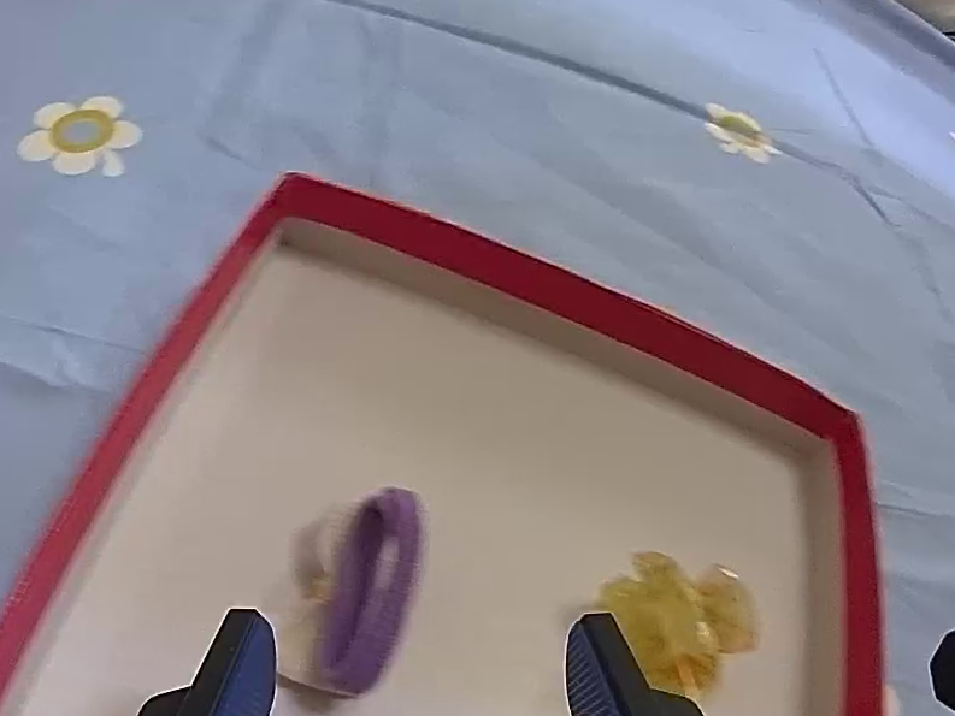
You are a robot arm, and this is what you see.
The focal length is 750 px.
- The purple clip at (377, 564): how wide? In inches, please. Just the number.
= 0.7
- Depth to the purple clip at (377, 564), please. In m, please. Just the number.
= 0.171
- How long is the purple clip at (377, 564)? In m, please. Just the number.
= 0.049
